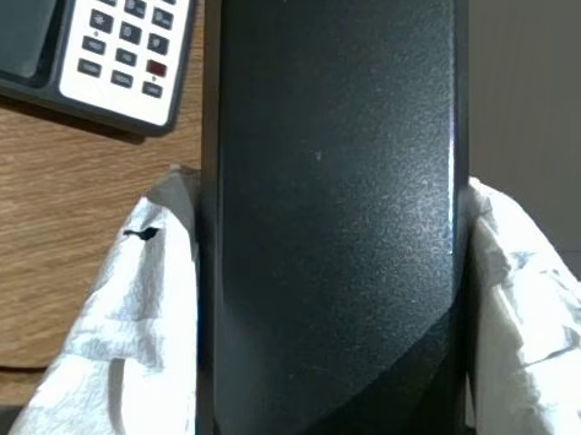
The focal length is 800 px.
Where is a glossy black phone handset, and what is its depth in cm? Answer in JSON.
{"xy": [337, 156], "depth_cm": 9.4}
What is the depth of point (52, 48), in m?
0.417
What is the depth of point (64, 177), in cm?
48.3
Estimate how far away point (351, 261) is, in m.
0.093
